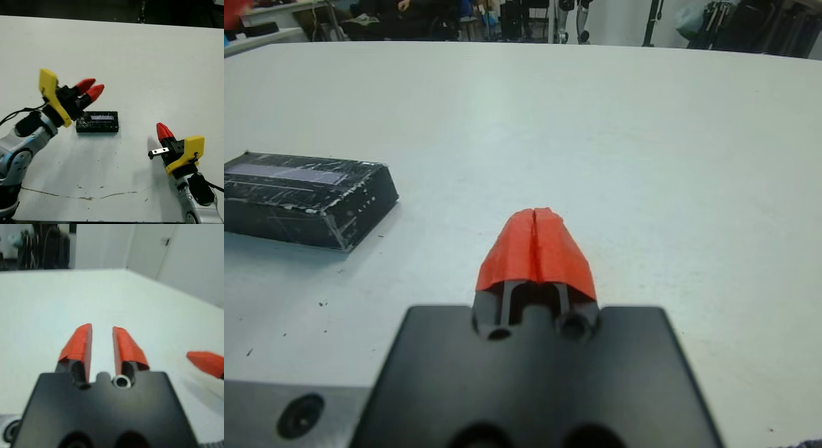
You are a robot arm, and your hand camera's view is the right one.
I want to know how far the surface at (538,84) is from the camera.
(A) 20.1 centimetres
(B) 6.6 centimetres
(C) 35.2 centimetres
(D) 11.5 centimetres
(C)

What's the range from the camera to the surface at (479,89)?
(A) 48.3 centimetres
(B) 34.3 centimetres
(B)

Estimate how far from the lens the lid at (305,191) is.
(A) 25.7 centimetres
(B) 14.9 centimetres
(B)

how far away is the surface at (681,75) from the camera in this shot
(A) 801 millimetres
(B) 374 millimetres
(B)

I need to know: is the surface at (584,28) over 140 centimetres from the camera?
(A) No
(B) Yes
(B)

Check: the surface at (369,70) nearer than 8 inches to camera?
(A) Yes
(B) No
(B)

